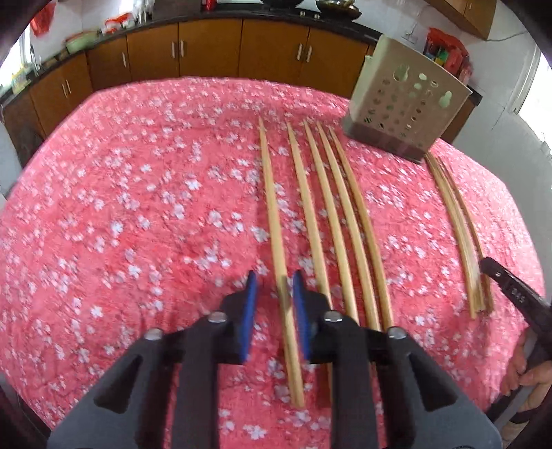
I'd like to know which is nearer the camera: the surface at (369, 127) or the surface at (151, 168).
the surface at (151, 168)
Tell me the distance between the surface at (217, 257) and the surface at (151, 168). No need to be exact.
107mm
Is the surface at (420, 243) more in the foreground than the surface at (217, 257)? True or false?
false
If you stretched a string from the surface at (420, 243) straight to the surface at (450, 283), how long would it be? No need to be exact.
52mm
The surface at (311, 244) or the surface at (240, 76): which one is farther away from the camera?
the surface at (240, 76)
